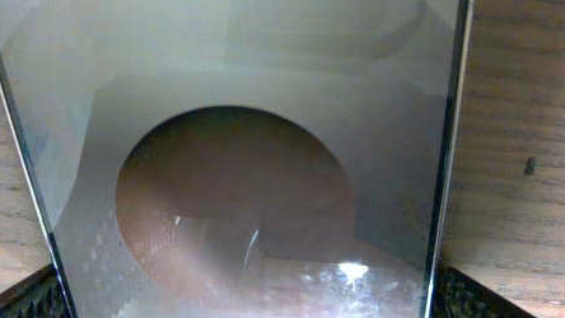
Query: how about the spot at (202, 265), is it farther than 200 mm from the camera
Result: No
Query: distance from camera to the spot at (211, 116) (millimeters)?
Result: About 74 mm
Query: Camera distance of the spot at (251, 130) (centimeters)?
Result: About 7.6 cm
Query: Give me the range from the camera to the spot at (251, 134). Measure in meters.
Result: About 0.076 m
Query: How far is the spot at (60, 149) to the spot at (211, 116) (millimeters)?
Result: About 30 mm
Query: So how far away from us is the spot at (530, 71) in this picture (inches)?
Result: About 3.0 in
